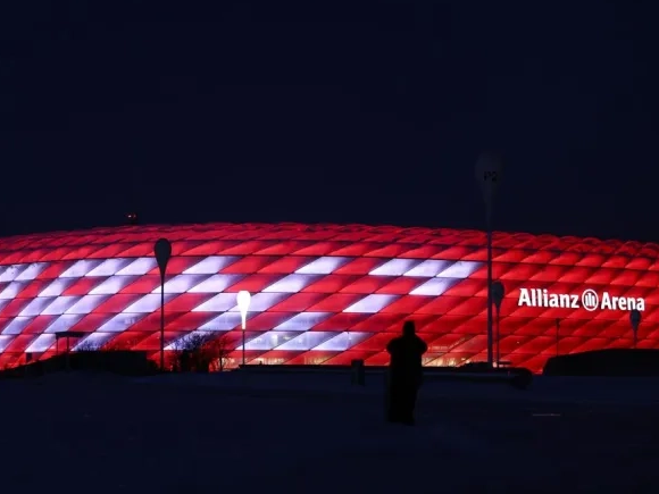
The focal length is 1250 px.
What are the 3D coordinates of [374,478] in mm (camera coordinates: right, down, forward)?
(271, 1402, 7614)

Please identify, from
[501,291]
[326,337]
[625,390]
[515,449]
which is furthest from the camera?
[326,337]

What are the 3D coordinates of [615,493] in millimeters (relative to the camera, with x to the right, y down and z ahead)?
(1589, 1372, 7070)

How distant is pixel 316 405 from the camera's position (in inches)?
646

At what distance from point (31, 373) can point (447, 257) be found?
88.7 feet

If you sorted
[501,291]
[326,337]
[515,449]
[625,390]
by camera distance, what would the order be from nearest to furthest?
[515,449] → [625,390] → [501,291] → [326,337]

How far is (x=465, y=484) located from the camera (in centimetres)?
739

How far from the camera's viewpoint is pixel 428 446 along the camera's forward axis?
10007mm

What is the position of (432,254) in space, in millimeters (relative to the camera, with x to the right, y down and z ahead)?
(4772, 369, 58585)

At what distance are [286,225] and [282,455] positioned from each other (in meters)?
50.8

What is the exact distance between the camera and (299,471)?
7945 mm

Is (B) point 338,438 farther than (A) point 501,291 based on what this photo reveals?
No

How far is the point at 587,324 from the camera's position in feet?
203

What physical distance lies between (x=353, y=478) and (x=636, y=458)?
2656mm

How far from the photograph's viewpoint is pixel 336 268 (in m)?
57.0

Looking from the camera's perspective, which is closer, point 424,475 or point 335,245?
point 424,475

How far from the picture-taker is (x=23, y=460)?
26.4ft

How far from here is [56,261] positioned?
5955 cm

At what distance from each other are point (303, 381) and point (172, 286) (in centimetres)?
2818

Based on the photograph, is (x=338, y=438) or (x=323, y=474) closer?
(x=323, y=474)

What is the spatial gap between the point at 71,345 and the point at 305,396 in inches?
1439

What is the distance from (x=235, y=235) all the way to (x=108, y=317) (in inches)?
271

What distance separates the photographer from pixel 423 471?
26.5ft
